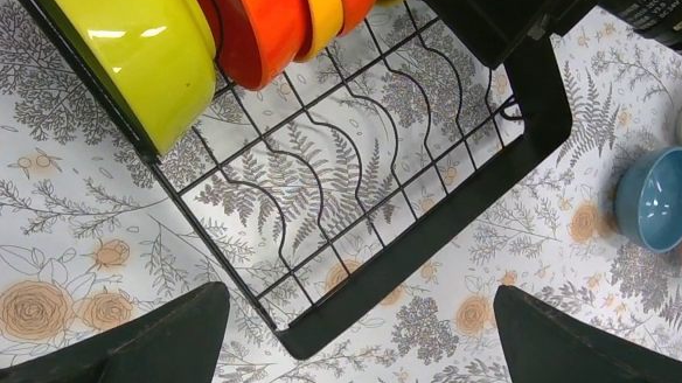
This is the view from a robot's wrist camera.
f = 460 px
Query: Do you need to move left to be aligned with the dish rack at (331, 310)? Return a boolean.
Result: True
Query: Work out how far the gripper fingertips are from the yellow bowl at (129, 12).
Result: It's 14.2 cm.
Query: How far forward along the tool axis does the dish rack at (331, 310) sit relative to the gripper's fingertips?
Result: Looks like 9.8 cm.
